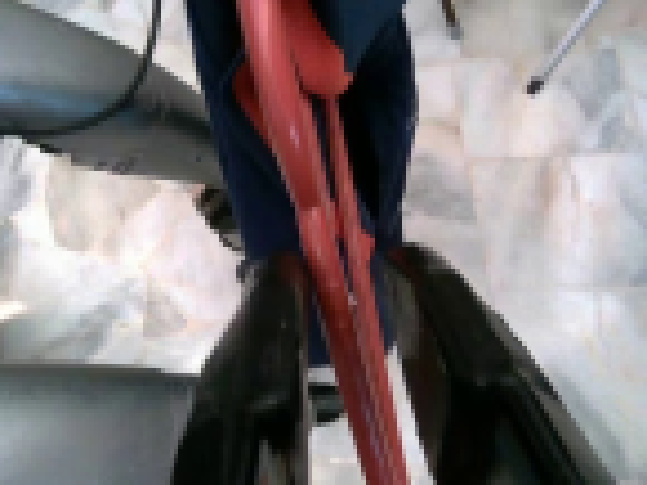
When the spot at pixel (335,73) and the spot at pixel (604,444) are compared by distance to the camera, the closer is the spot at pixel (335,73).
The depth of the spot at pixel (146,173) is 329 mm.
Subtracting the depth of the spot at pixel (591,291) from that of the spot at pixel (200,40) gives -621 mm.
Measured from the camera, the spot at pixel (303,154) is 75 mm away.
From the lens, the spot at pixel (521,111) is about 848 mm away.
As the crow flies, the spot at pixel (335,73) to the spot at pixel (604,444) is 788 mm.
